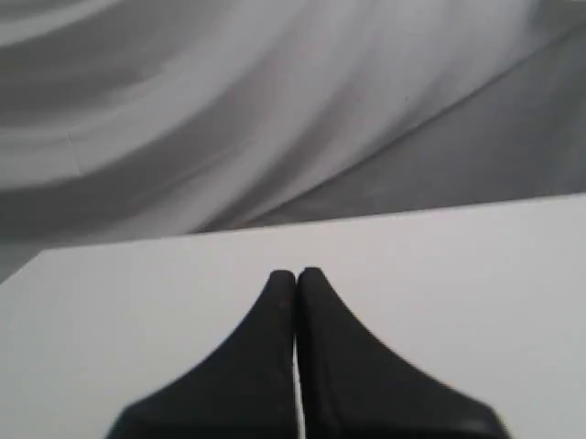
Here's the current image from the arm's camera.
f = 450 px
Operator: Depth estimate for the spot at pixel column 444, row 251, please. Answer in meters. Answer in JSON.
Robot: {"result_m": 0.547}
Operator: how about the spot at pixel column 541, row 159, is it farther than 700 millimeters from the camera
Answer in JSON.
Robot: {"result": true}
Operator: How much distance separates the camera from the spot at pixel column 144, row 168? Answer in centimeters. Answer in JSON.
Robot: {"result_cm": 112.8}
